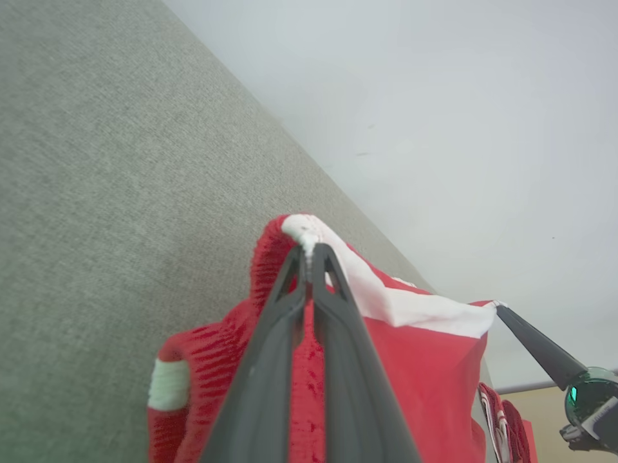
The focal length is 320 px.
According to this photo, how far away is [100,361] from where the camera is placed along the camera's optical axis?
4.05 inches

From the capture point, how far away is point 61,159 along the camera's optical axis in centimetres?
12.1

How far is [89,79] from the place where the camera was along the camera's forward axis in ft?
0.483

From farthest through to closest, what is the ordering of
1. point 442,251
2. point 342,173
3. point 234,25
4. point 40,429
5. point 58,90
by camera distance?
point 442,251, point 342,173, point 234,25, point 58,90, point 40,429

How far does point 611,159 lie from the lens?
0.487 meters

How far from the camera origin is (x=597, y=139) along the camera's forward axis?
1.533ft

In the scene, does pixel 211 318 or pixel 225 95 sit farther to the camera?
pixel 225 95

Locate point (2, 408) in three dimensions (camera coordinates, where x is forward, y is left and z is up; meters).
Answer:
(0.079, 0.086, -0.050)

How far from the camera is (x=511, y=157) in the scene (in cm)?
49.4

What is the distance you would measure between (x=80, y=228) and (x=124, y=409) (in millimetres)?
68

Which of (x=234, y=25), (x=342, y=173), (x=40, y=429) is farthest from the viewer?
(x=342, y=173)

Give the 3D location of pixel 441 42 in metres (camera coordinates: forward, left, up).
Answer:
(0.390, -0.165, 0.235)

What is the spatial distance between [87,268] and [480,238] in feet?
2.154

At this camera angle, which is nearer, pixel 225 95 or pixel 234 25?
pixel 225 95

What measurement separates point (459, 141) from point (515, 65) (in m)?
0.115

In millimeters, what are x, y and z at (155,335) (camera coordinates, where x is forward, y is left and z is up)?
(122, 62, -42)

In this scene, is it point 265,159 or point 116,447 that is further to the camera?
point 265,159

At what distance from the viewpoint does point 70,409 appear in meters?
0.091

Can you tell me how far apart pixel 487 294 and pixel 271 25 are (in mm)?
720

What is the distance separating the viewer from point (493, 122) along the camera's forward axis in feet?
1.499

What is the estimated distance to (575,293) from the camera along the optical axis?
731 mm

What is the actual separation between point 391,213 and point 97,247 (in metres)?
0.520

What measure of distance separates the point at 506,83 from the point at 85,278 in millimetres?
513
